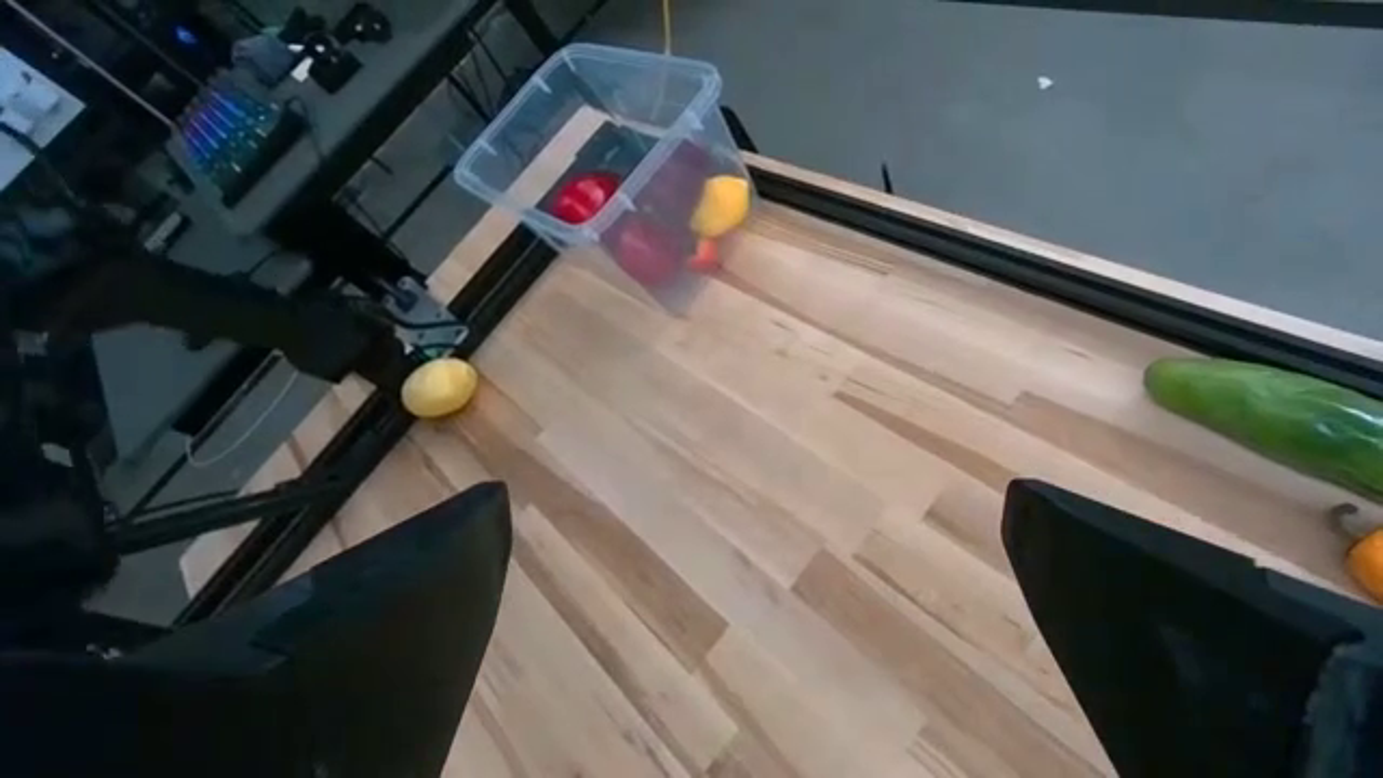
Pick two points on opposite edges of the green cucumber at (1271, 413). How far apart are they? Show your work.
Real size ≈ 4.4 cm
Endpoints: (1257, 450), (1287, 372)
Size in the image = √((1287 − 1257)² + (450 − 372)²) = 84 px
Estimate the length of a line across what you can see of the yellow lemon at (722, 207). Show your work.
Real size ≈ 5.8 cm
Endpoints: (710, 237), (736, 177)
Size in the image = √((736 − 710)² + (237 − 177)²) = 65 px
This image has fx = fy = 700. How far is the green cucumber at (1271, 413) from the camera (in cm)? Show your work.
Depth = focal length × real size / size in the image = 700 × 4.4 / 84 = 36.7 cm
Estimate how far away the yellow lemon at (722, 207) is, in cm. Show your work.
Depth = focal length × real size / size in the image = 700 × 5.8 / 65 = 62.5 cm
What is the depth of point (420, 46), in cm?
94.0
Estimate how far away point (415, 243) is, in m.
2.743
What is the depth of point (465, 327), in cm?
77.6
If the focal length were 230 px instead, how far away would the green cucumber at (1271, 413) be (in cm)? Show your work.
Depth = focal length × real size / size in the image = 230 × 4.4 / 84 = 12.0 cm
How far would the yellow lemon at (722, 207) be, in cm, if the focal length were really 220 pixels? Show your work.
Depth = focal length × real size / size in the image = 220 × 5.8 / 65 = 19.6 cm
